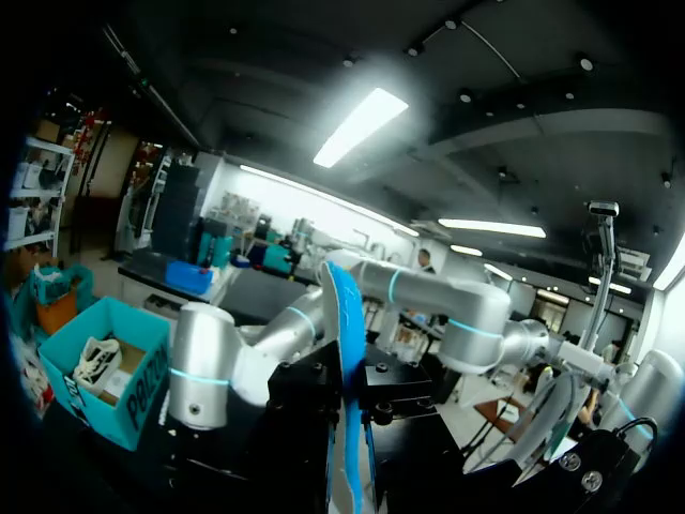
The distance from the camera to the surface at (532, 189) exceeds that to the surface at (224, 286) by 0.9 metres.
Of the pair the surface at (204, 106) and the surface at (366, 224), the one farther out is the surface at (366, 224).
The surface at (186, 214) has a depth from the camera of 1.4 metres.
